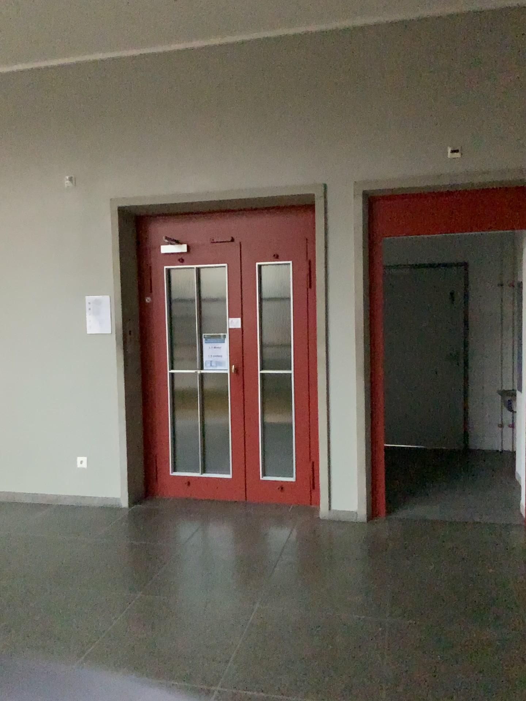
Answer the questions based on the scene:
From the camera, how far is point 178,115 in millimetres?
4453

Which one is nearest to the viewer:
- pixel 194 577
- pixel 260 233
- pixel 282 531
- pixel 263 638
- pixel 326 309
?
pixel 263 638

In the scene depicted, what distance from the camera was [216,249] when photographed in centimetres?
469

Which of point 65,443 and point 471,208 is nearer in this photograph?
point 471,208

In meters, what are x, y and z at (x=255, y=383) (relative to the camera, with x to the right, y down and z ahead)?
(-0.06, 0.33, 4.70)

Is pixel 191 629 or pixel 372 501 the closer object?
pixel 191 629

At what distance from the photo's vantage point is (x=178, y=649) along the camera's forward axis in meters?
2.67

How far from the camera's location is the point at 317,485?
14.9ft

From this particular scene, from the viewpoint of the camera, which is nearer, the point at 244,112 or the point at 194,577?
the point at 194,577

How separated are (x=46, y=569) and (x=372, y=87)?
12.6 ft

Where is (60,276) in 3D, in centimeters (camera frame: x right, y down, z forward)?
(-164, -54, 474)

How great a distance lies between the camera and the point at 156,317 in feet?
15.9

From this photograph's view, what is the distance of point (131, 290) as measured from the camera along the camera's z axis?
4.84 metres

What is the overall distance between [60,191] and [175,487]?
260cm

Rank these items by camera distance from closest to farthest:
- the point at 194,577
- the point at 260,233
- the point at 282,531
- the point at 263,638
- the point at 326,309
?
the point at 263,638 → the point at 194,577 → the point at 282,531 → the point at 326,309 → the point at 260,233

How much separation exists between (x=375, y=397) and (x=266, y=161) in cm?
193

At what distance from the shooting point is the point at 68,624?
2.88 m

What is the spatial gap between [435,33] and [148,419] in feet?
11.9

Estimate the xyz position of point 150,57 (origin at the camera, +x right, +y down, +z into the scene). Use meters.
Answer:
(-0.86, -2.20, 4.48)

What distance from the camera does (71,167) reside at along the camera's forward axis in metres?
4.66

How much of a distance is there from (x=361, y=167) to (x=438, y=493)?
8.72ft

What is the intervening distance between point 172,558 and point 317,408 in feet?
5.23

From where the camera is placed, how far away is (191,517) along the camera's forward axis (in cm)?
438
